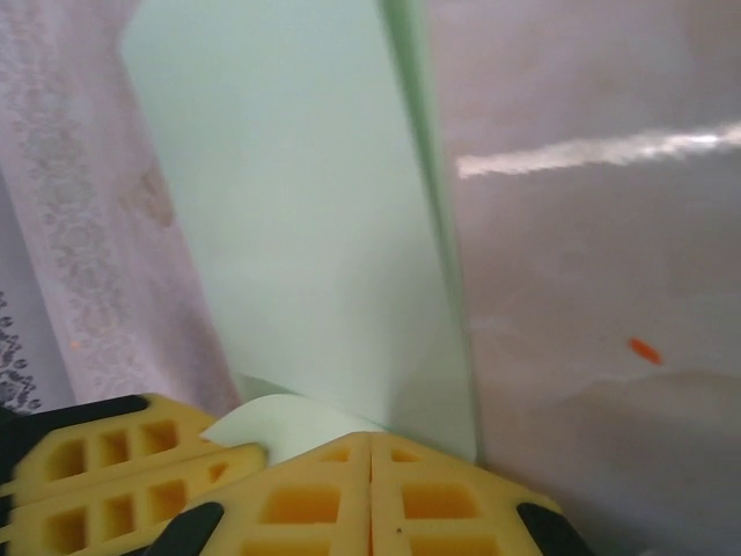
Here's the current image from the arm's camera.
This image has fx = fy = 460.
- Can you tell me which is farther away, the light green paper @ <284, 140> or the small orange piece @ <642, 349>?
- The light green paper.
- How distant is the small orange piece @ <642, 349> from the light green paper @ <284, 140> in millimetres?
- Approx. 76mm.
